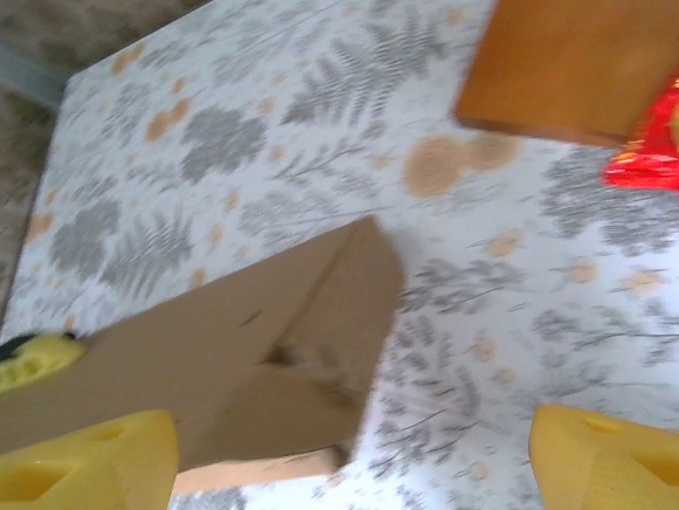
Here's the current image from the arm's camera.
Range to the point at (x=116, y=47)?
67.7 centimetres
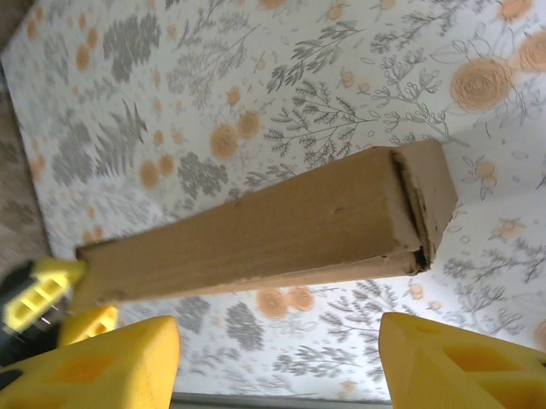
Range to the point at (x=86, y=109)?
54.1 centimetres
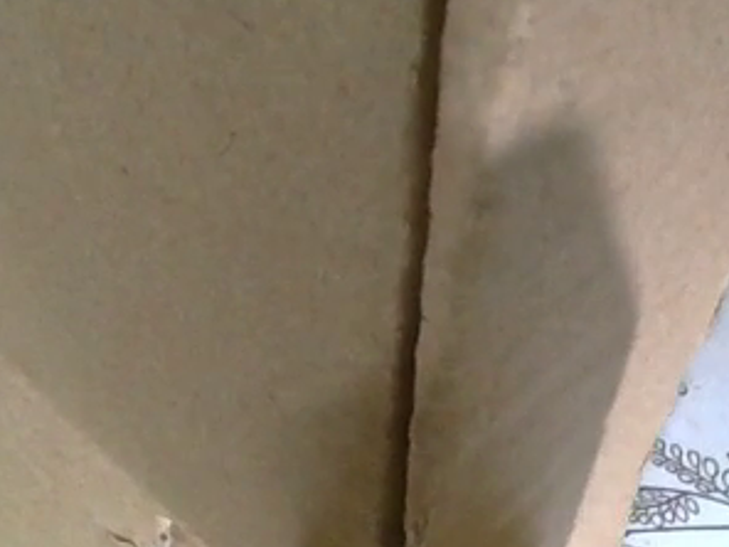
Range to the point at (x=685, y=141)?
7.6 centimetres
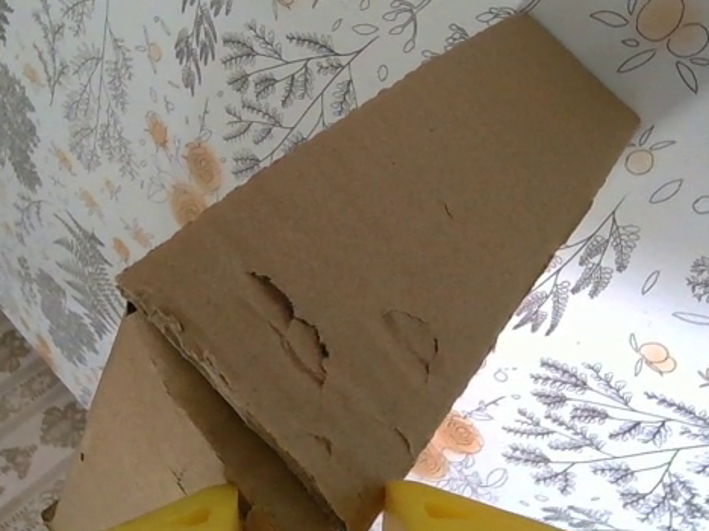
Range to the point at (x=370, y=403)?
9.7 centimetres
